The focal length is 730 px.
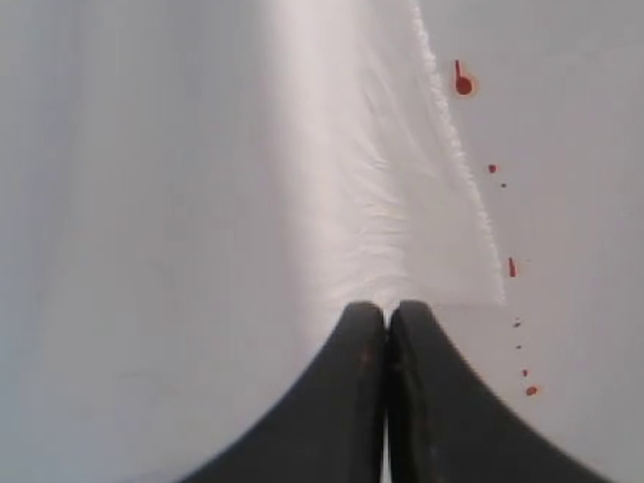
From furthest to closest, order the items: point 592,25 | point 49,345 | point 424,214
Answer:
point 49,345 → point 424,214 → point 592,25

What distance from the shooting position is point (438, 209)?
0.51 m

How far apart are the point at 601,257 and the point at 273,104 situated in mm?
248

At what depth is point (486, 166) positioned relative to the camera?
0.49 m

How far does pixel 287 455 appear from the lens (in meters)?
0.07

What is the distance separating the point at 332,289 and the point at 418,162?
0.11 m

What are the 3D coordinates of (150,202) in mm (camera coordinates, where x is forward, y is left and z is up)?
(562, 129, 30)

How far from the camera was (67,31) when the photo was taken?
511 millimetres

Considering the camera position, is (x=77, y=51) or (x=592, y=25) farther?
(x=77, y=51)

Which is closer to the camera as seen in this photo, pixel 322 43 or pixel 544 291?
pixel 322 43

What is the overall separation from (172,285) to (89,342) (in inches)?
4.43

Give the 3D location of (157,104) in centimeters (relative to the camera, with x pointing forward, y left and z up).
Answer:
(51.4, 11.4, 9.6)

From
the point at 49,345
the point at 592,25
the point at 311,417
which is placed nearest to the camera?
the point at 311,417

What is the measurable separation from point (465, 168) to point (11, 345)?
445 millimetres

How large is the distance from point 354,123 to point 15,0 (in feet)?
0.82

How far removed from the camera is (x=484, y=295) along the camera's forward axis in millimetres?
529

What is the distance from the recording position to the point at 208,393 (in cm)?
64.1

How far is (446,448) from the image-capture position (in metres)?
0.07

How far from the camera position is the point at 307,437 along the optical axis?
0.253 feet

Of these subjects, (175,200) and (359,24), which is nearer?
(359,24)

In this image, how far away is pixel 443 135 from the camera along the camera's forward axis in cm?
48.4

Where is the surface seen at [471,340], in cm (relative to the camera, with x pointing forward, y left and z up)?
(56.3, -11.5, -7.6)

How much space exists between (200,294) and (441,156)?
227 mm
